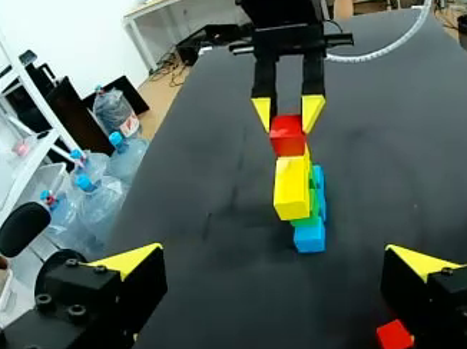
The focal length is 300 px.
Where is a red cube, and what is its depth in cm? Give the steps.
Pixel: (288, 139)
Endpoints: (287, 115), (287, 155)
Apparent size = 155 - 115 = 40 px
True size: about 4.1 cm
Distance from the camera = focal length * true size / apparent size = 300 * 4.1 / 40 = 30.8 cm
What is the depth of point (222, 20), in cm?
329.4
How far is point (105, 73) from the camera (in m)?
2.35
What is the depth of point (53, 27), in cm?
175.3
